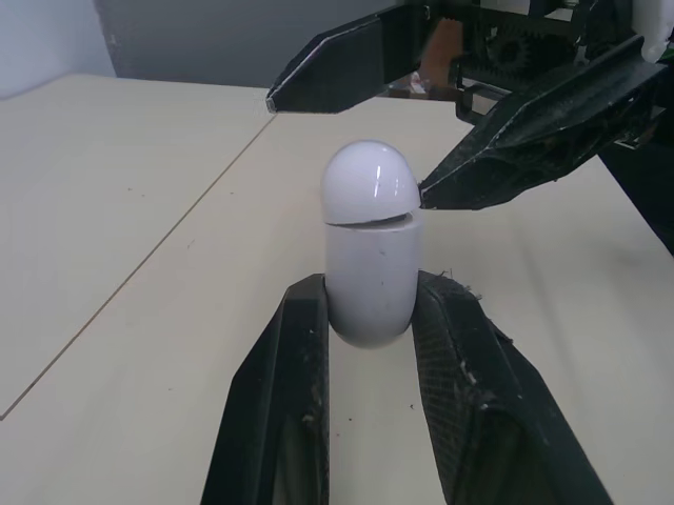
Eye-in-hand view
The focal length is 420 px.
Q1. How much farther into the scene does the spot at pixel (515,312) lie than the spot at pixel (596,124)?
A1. around 16.7 cm

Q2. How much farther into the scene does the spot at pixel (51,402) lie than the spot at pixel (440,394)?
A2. around 14.1 cm

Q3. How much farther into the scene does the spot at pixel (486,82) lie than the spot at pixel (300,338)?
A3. around 7.2 cm

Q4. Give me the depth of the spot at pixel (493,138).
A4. around 8.9 cm

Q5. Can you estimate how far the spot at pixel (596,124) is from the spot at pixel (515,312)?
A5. around 18.9 cm

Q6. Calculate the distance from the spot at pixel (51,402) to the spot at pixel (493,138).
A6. around 24.1 cm

